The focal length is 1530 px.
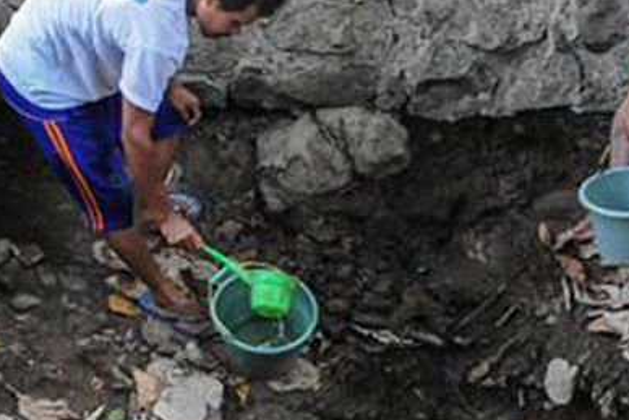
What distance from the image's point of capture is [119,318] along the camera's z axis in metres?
5.37

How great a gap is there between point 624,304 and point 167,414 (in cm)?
165

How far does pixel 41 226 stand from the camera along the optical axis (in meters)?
5.54

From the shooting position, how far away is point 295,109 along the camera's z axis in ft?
18.4

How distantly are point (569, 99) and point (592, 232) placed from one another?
497 mm

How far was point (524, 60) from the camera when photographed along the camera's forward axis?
17.9 feet

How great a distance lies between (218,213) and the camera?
568 centimetres

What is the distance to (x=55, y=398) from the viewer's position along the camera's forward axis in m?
5.04

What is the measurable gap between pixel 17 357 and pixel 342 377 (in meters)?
1.10

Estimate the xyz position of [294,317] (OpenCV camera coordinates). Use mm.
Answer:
(-67, 360, 5189)

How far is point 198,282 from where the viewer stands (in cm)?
555

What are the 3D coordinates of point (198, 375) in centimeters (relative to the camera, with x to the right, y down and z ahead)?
(-39, 55, 520)

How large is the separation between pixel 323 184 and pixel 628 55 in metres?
1.19

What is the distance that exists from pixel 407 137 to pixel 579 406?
1.15 meters

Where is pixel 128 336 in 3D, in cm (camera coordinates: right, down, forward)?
(-63, 43, 531)

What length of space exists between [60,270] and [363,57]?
51.7 inches

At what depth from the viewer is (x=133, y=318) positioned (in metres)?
5.37

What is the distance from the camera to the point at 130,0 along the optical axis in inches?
180
